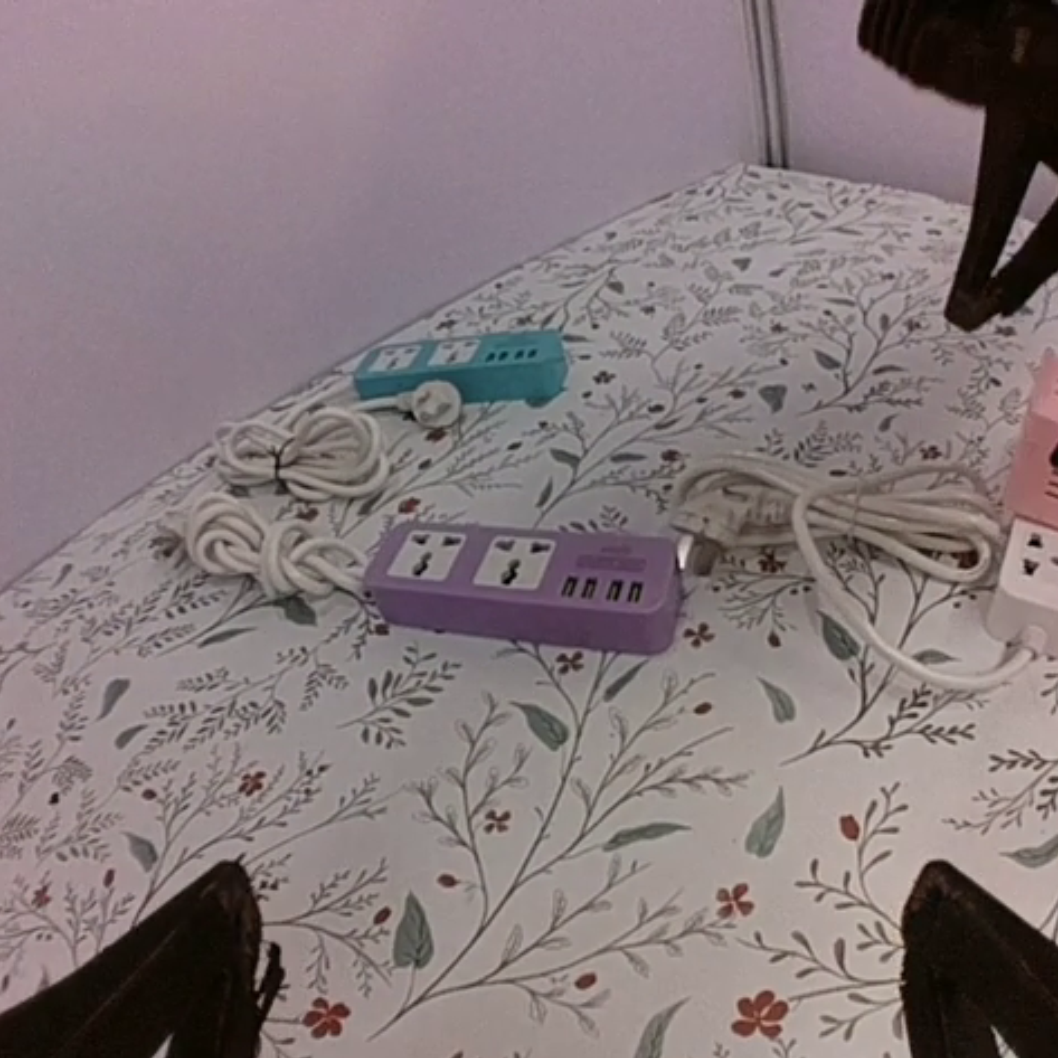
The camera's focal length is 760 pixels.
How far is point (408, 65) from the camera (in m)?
0.565
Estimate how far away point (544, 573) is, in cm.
36.3
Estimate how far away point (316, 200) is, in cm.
56.8
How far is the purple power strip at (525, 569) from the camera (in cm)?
38.4
